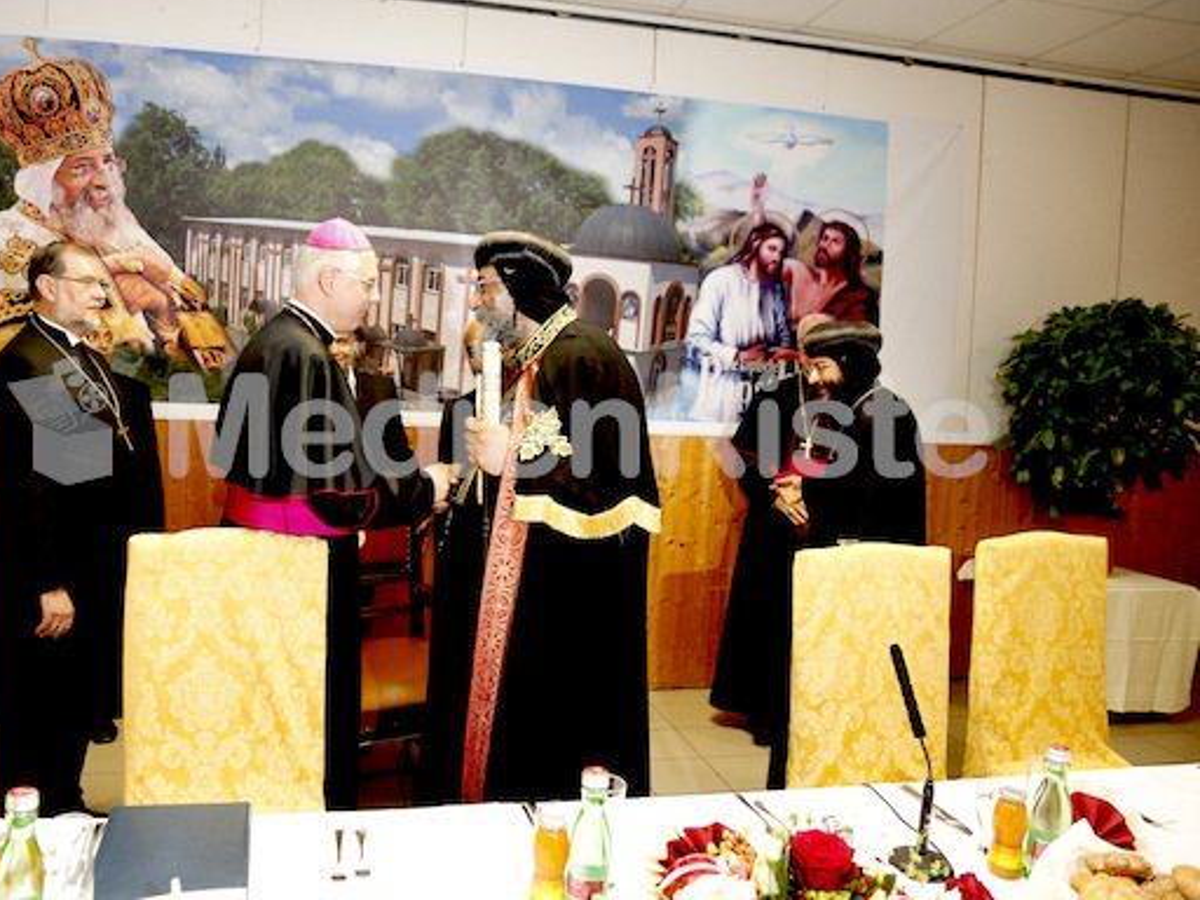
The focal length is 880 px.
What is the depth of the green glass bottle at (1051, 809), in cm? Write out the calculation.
Endpoints: (1063, 745), (1027, 874)
Physical size ≈ 20.9 cm
Size in the image = √((1063 - 1027)² + (874 - 745)²) = 134 px
Distance = focal length · physical size / size in the image = 880 · 20.9 / 134 = 137.3 cm
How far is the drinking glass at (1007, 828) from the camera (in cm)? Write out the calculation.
Endpoints: (1012, 786), (1004, 878)
Physical size ≈ 14.4 cm
Size in the image = √((1012 - 1004)² + (878 - 786)²) = 92 px
Distance = focal length · physical size / size in the image = 880 · 14.4 / 92 = 137.7 cm
